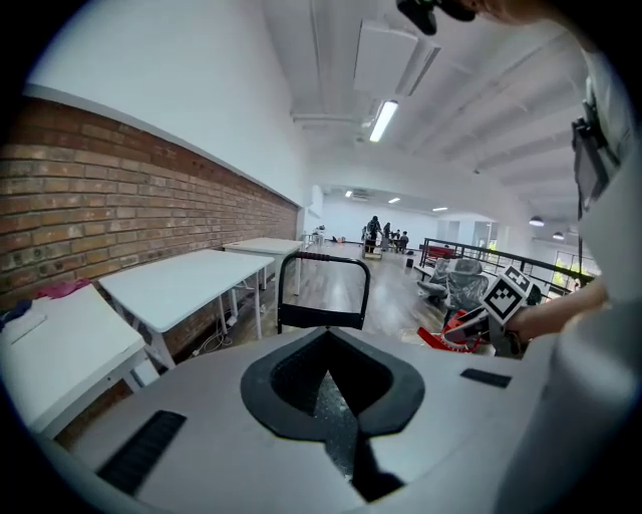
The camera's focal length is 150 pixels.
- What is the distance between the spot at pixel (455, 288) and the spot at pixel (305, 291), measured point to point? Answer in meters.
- 1.94 metres
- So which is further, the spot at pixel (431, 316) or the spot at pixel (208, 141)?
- the spot at pixel (431, 316)
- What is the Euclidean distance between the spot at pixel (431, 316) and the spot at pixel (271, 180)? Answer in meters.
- 2.74 metres
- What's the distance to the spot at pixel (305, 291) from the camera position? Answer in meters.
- 2.20 metres
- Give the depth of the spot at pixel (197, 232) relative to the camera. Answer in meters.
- 0.90 metres
